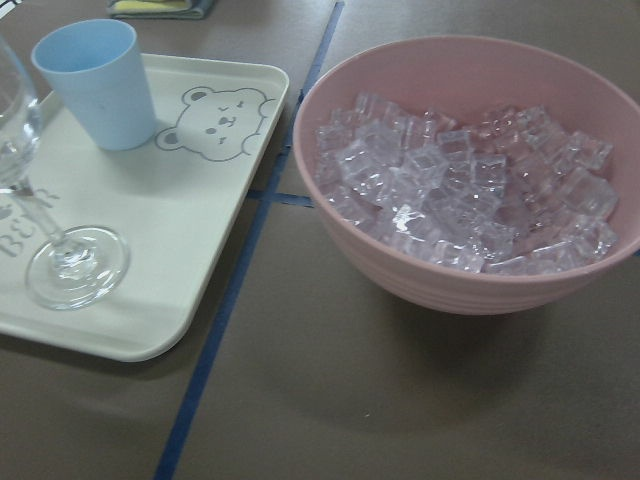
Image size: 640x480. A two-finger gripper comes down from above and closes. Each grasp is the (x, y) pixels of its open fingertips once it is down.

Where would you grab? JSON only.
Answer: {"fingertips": [[42, 95], [153, 60]]}

